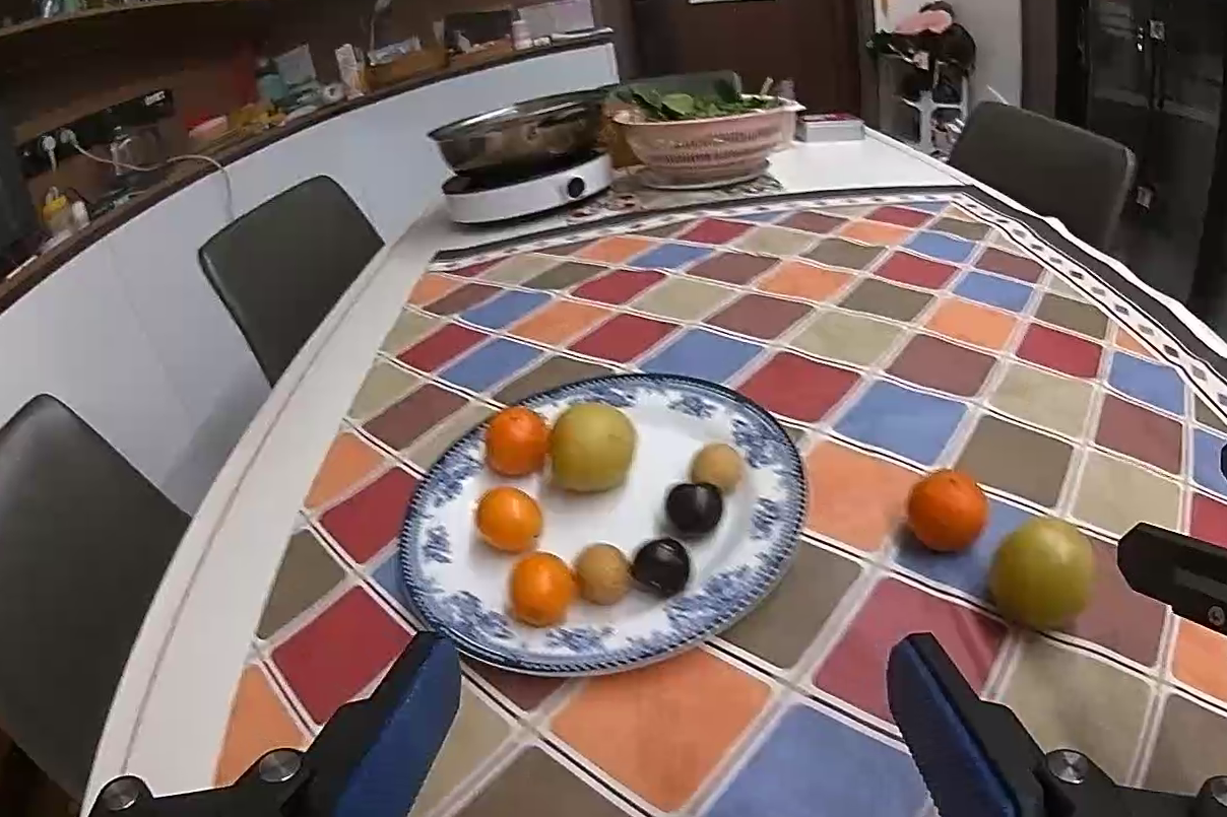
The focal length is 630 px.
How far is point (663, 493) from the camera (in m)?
0.33
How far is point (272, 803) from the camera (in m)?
0.06
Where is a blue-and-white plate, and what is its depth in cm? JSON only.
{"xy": [452, 573], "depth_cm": 29.8}
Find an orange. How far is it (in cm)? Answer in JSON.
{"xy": [948, 509], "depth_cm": 26.5}
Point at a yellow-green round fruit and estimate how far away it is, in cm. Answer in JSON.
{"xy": [1038, 583], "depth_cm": 22.1}
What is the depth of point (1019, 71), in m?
1.43
